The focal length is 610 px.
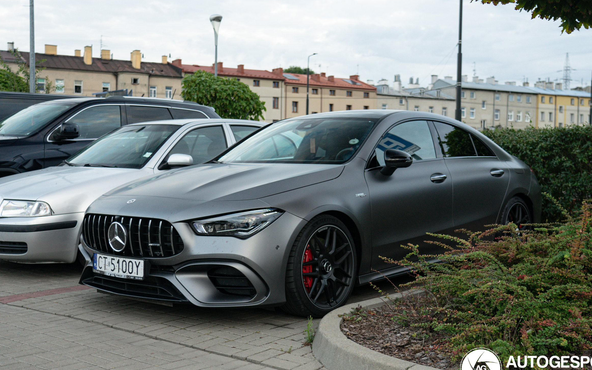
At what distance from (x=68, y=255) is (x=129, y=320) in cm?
178

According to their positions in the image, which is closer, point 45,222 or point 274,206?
point 274,206

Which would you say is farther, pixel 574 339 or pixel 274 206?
pixel 274 206

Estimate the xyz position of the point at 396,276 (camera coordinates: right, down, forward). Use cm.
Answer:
(86, 78, 519)

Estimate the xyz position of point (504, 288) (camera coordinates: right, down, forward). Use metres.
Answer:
(1.21, 0.60, 3.54)

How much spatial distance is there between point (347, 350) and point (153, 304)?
2.23m

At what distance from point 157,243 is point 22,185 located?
2.73m

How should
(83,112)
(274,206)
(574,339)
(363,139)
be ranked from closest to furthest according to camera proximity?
(574,339)
(274,206)
(363,139)
(83,112)

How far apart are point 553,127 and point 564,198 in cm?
105

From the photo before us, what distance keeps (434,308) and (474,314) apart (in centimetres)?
33

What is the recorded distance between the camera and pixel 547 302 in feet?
11.1

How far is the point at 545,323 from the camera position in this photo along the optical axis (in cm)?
322

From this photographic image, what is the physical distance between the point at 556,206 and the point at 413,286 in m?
4.53

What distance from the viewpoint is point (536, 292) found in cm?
363

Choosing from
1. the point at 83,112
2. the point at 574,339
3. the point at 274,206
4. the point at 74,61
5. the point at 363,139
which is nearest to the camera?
the point at 574,339

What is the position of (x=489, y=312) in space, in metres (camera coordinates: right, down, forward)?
(1.12, 0.74, 3.52)

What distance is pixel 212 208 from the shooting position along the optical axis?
13.7 feet

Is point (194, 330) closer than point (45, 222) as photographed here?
Yes

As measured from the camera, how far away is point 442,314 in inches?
148

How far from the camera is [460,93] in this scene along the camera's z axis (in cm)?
2211

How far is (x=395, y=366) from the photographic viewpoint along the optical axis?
311 centimetres

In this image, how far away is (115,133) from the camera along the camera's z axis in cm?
743

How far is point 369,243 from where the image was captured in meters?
4.81
